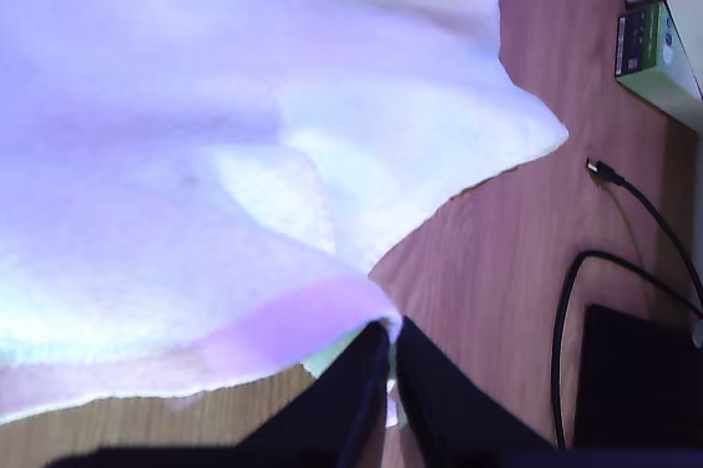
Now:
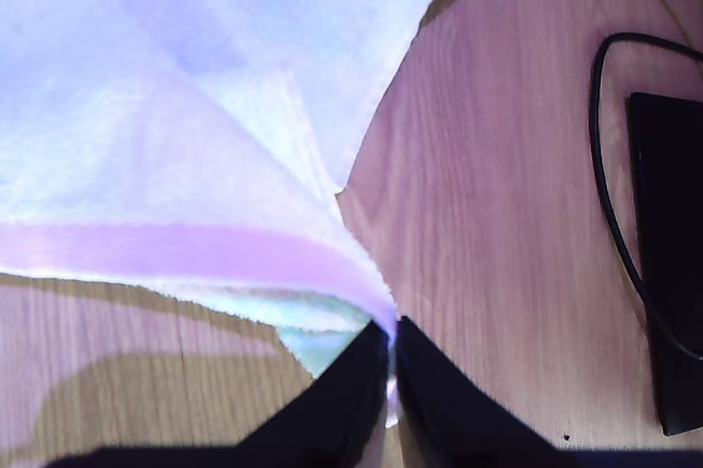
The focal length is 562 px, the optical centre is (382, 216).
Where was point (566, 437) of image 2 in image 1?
out of view
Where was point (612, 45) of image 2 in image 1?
[585, 260]
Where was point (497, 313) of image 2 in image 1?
out of view
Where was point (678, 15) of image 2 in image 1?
[638, 241]
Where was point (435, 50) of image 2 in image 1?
[452, 245]
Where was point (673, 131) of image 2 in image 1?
[617, 342]
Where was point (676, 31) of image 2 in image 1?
[634, 254]
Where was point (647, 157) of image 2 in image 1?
[594, 362]
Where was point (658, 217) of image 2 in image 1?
[593, 416]
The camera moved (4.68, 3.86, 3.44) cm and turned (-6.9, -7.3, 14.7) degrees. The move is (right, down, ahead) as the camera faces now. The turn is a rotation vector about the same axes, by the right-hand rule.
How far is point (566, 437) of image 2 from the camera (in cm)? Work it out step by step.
Match in image 1: out of view, so can't triangulate
Estimated depth ≈ 25.7 cm
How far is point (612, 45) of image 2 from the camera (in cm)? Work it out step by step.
Match in image 1: (585, 260)
Lens distortion: small
Corrected for the turn = (585, 260) rotated by (6.9, 7.3, -14.7) degrees = (667, 128)
Parallax in y = 128 − 45 = 83 px
Pixels from centre = 128 − 216 = -88 px
Depth = (focal length × move down − pixels from centre × move ahead) / parallax = (562 × 3.86 − (-88) × 3.44) / 83 = (2169.32 − (-302.72)) / 83 = 2472.04 / 83 = 29.8 cm
